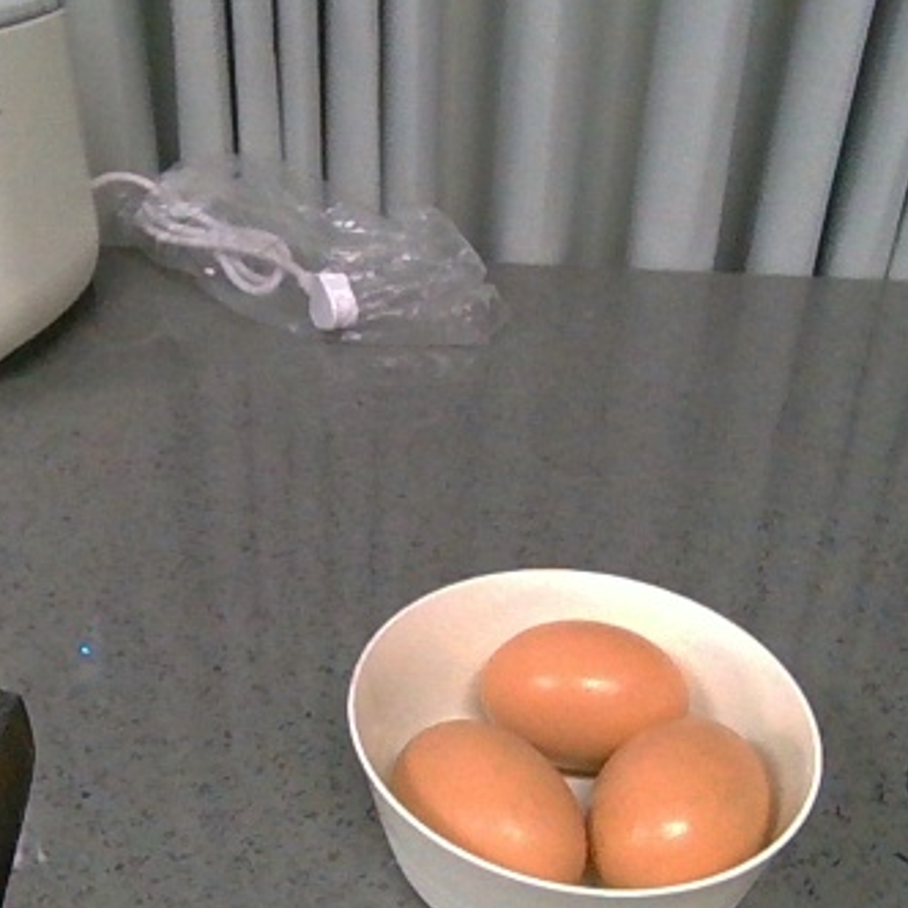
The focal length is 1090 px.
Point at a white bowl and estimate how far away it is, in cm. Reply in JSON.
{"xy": [414, 668], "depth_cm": 31.1}
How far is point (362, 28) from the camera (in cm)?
64.0
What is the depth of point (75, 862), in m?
0.291
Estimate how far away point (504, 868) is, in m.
0.238
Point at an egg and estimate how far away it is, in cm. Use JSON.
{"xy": [469, 778], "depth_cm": 26.4}
